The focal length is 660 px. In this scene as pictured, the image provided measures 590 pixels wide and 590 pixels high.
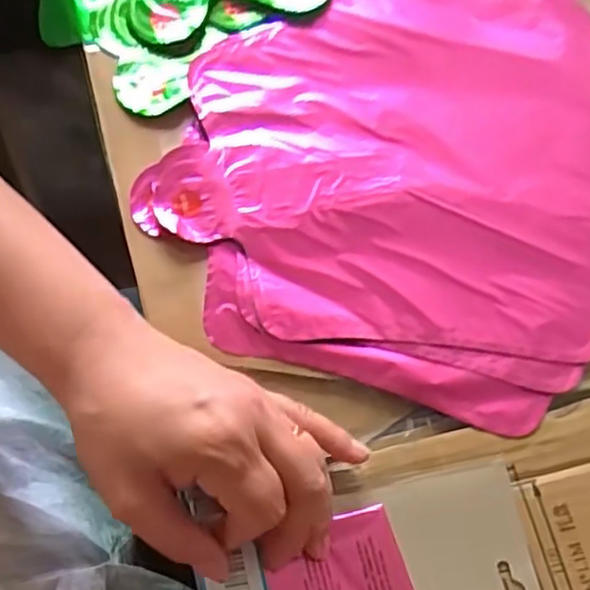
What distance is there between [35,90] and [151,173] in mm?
954

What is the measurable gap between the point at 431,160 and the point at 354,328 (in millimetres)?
99

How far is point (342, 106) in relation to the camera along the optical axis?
38.0 centimetres

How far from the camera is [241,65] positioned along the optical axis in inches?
14.87

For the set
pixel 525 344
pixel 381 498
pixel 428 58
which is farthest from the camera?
pixel 428 58

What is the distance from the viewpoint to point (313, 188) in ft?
1.170

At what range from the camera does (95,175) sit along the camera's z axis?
3.796ft

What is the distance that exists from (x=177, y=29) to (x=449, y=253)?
7.37 inches

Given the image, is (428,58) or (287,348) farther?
(428,58)

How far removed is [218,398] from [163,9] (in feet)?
0.766

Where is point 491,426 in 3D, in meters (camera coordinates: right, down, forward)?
(0.090, 0.066, 0.333)

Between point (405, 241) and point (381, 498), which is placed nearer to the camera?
point (381, 498)

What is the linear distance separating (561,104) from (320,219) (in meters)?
0.148

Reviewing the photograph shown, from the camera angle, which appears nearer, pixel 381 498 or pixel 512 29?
pixel 381 498

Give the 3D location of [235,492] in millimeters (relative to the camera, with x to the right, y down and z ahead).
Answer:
(-24, 78, 251)

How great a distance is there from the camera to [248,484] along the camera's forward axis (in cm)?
25.1

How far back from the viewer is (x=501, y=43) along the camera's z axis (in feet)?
1.352

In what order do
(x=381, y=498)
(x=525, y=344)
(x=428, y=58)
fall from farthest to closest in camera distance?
(x=428, y=58) → (x=525, y=344) → (x=381, y=498)

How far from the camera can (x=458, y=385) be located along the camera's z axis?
1.103ft

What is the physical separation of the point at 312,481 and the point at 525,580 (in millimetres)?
118

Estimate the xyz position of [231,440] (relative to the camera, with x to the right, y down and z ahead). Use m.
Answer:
(-0.025, 0.056, 0.246)

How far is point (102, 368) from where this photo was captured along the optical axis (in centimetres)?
26.0

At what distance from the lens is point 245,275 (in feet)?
1.101
